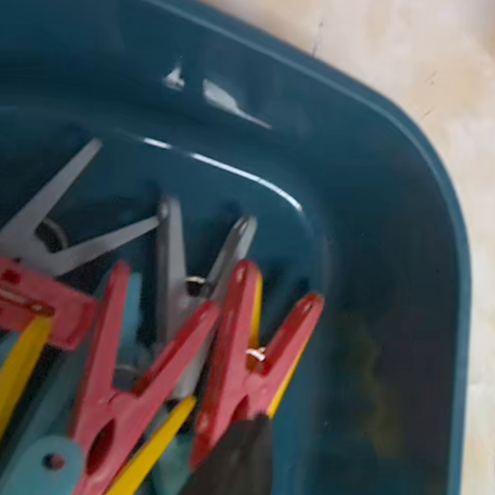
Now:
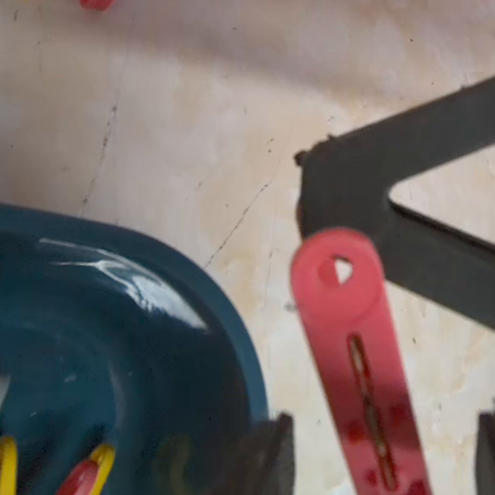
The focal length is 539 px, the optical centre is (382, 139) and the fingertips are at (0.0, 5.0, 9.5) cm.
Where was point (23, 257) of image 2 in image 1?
[298, 109]
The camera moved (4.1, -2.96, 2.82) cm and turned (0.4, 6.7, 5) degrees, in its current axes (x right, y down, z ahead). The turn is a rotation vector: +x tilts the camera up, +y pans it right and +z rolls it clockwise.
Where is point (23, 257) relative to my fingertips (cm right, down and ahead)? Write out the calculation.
In image 1: (298, 109)
Lens distortion: small
With the camera's turn undone = (298, 109) rotated by (-0.4, -6.7, -5) degrees = (230, 122)
Disparity in x = 230 - 23 = 207 px
Pixels from centre = 230 - 382 = -152 px
Depth = (focal length * move right - pixels from centre * move ahead) / disparity = (539 * 4.1 - (-152) * 2.82) / 207 = (2209.9 - (-428.64)) / 207 = 2638.54 / 207 = 12.7 cm
Right of the camera ~ -8.5 cm
Down from the camera ~ 2.6 cm
From the fingertips = (right, down, depth) - fingertips = (-8.5, 2.6, 12.7) - (0.0, 5.0, 9.5) = (-8.5, -2.4, 3.2) cm
Between the fingers? no
